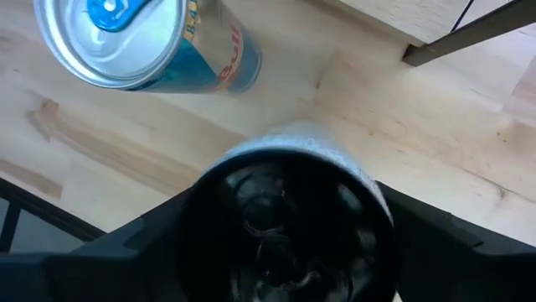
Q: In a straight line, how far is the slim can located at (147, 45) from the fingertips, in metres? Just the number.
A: 0.075
